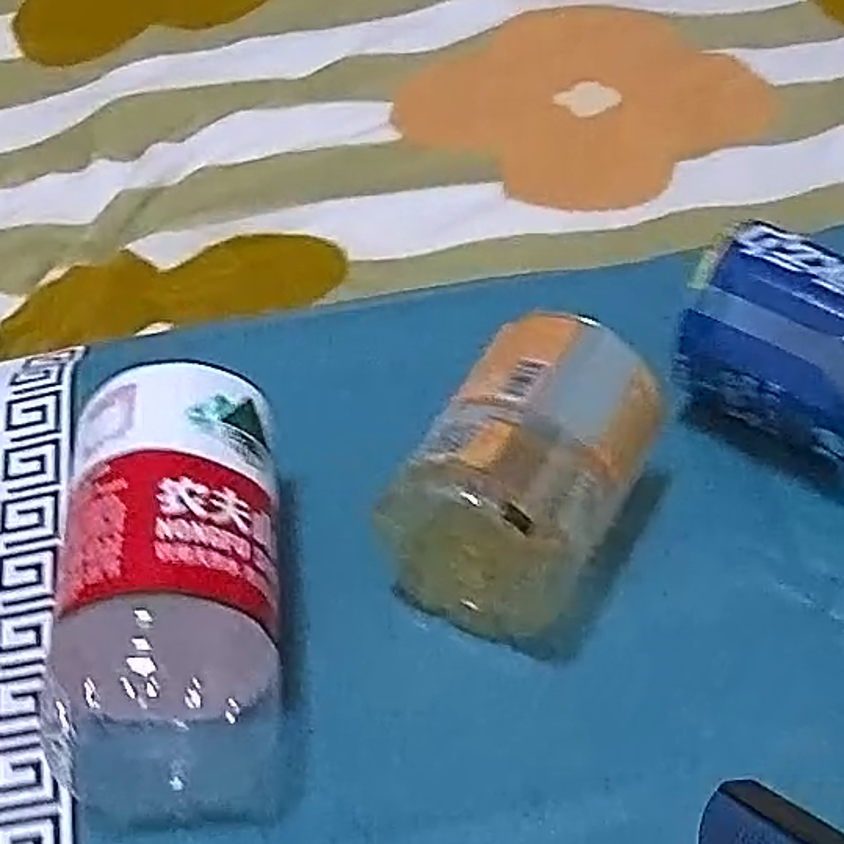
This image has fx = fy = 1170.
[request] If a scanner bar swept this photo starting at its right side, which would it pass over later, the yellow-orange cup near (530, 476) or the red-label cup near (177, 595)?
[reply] the red-label cup
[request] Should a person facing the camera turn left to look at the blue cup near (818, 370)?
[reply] yes
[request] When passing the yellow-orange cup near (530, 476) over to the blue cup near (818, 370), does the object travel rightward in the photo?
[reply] yes
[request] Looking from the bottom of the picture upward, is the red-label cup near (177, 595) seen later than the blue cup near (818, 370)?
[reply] no
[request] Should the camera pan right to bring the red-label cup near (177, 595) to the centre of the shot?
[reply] no
